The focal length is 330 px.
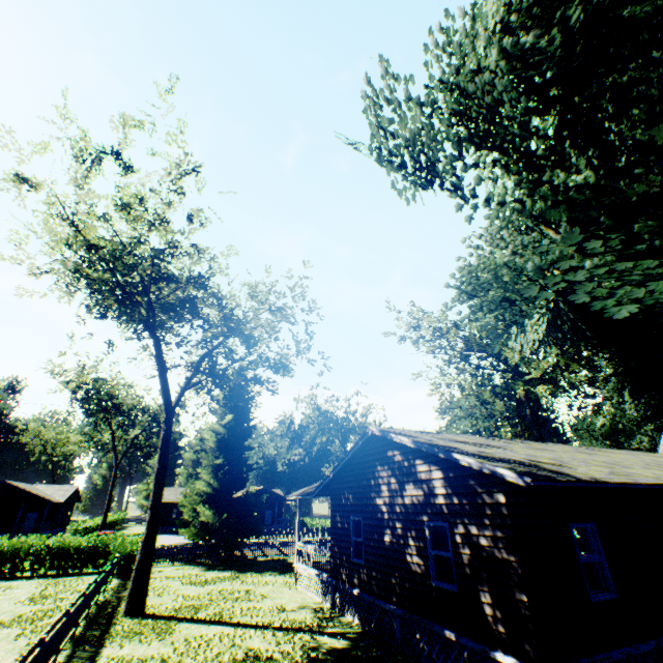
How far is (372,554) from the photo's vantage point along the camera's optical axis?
12352 millimetres

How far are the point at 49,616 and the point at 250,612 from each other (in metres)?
7.94

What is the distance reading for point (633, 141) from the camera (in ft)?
28.9

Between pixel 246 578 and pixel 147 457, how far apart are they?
29.2 metres

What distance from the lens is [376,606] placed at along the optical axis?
11727 millimetres

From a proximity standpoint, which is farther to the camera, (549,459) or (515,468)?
(549,459)

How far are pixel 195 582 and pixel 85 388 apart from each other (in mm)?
32144

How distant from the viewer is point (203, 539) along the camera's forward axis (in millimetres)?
25891

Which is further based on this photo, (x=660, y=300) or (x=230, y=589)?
(x=230, y=589)

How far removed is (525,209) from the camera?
11.5 m

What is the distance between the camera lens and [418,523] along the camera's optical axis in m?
10.5

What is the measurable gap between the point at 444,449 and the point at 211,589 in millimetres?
15894

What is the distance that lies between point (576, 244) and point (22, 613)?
27.0m

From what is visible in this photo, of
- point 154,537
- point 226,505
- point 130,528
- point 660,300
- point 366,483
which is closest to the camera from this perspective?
point 660,300

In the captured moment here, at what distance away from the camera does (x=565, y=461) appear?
10352 millimetres

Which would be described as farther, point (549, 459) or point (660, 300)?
point (549, 459)

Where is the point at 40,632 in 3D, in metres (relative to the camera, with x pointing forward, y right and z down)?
(11.69, -10.24, 10.61)

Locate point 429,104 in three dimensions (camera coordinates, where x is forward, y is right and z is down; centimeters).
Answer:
(760, 224, -521)

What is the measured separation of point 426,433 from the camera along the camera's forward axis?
13211mm

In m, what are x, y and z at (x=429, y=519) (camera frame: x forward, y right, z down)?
(10.07, 2.97, 5.71)

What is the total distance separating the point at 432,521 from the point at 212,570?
19.6m

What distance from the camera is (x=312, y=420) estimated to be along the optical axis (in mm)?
54688

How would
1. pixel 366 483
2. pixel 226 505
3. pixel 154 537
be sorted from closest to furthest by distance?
pixel 366 483 → pixel 154 537 → pixel 226 505
